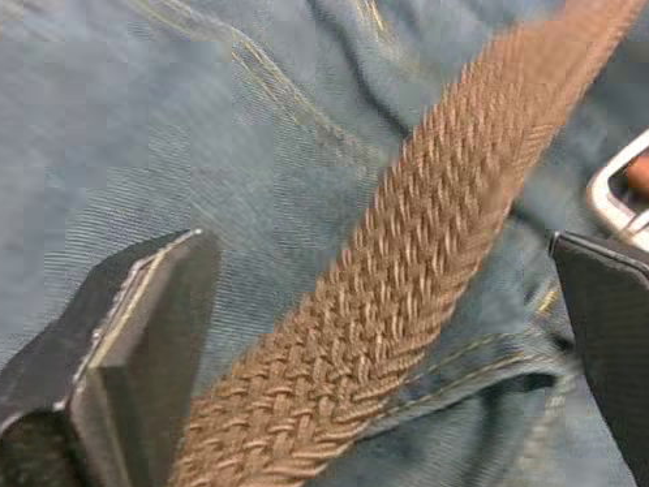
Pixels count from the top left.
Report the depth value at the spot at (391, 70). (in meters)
0.192
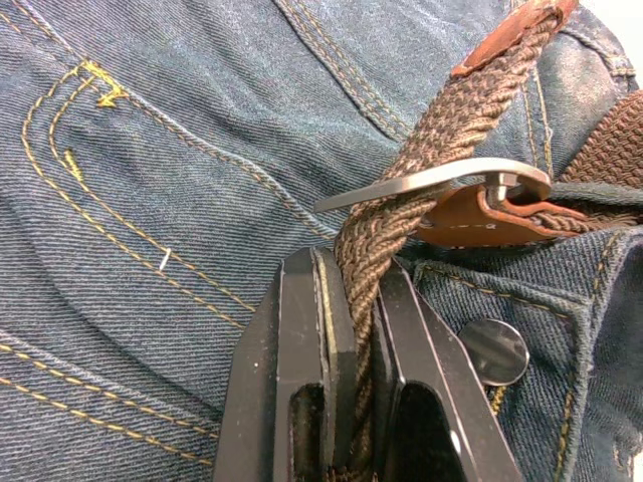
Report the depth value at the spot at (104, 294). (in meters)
0.087
